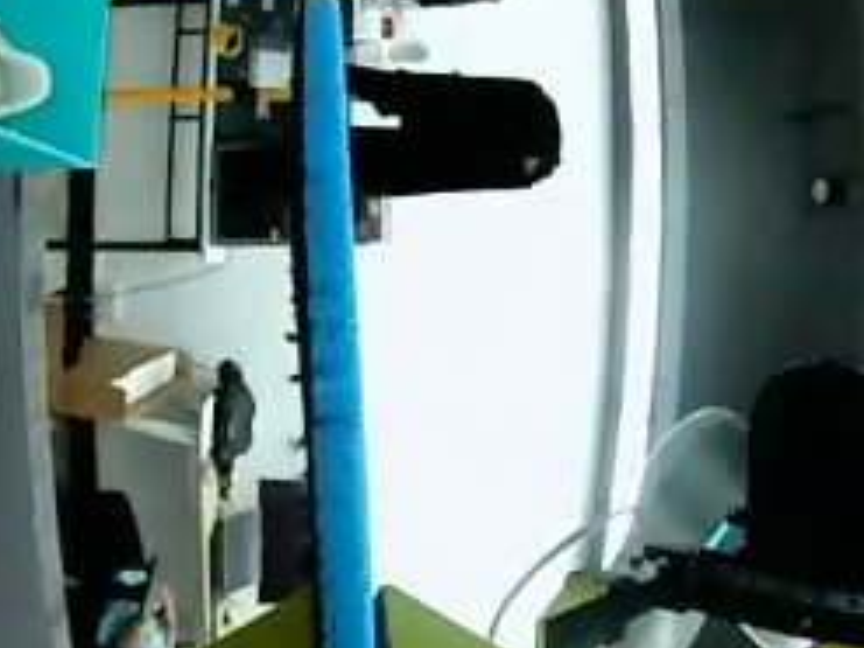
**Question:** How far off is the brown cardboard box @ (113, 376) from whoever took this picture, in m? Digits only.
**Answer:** 2.53

